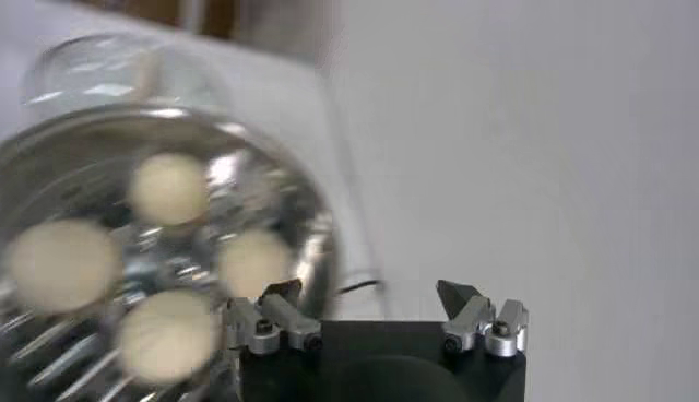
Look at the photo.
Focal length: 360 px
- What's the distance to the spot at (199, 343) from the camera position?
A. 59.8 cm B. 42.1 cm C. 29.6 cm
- C
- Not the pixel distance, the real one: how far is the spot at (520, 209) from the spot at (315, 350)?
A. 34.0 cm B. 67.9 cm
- A
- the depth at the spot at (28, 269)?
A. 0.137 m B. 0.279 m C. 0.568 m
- B
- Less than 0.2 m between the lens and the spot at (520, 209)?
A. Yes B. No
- B
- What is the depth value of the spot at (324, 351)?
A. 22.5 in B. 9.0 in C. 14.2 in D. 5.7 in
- D
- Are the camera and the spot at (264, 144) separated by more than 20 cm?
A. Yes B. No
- A
